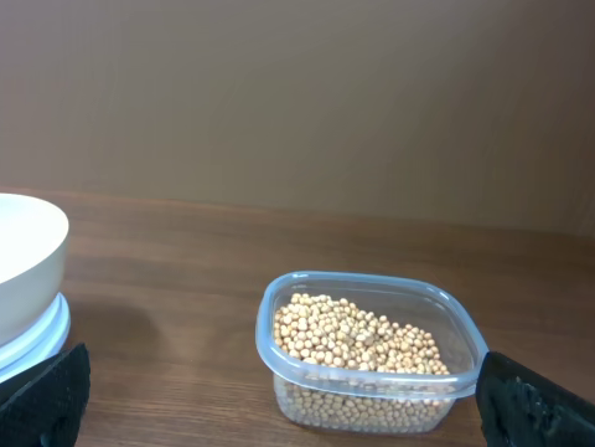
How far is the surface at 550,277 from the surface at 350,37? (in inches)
~16.2 inches

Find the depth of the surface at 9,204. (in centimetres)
~34.4 centimetres

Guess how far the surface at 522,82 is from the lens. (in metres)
~0.568 metres

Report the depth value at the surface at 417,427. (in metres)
~0.282 metres

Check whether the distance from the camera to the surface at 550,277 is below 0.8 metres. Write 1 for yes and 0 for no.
1

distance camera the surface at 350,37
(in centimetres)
~53.6 centimetres

